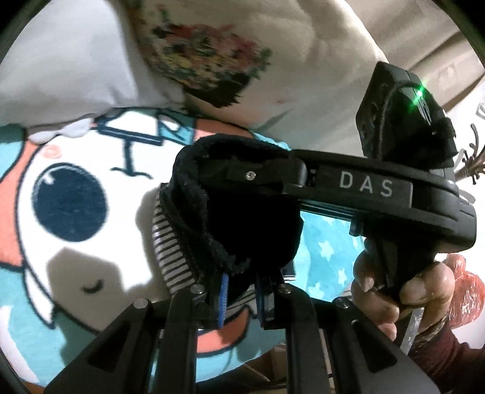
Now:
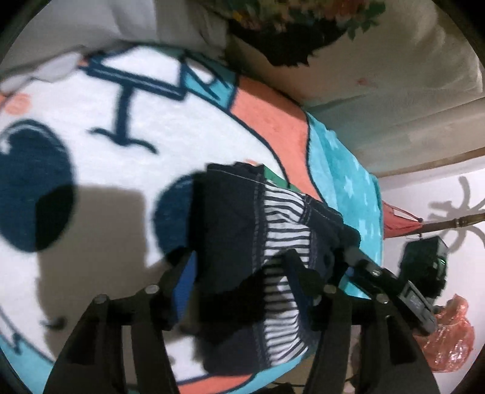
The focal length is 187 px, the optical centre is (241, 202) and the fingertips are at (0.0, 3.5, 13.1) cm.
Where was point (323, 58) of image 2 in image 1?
[246, 95]
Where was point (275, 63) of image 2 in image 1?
[218, 106]
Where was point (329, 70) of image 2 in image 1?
[254, 102]
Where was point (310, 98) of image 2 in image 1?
[253, 123]
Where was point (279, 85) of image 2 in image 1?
[226, 119]
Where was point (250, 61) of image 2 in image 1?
[202, 108]
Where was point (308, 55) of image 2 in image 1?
[234, 97]
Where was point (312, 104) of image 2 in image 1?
[256, 126]
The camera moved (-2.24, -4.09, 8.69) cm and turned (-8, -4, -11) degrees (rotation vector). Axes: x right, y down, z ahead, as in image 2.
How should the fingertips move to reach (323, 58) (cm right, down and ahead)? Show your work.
Match in image 1: (246, 95)
Lens distortion: too large to triangulate
Depth by eye ≈ 12.6 cm
Right of the camera ≈ 7.9 cm
Down from the camera ≈ -13.8 cm
From the fingertips = (right, down, depth) - fingertips = (7.9, -13.8, 12.6) - (0.0, 3.5, 13.1) = (7.9, -17.3, -0.5) cm
Between the fingers? no
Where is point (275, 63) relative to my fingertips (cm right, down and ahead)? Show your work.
Match in image 1: (218, 106)
Lens distortion: too large to triangulate
Depth by eye ≈ 15.8 cm
Right of the camera ≈ 3.7 cm
Down from the camera ≈ -15.0 cm
From the fingertips = (right, down, depth) - fingertips = (3.7, -15.0, 15.8) - (0.0, 3.5, 13.1) = (3.7, -18.5, 2.7) cm
Between the fingers? no
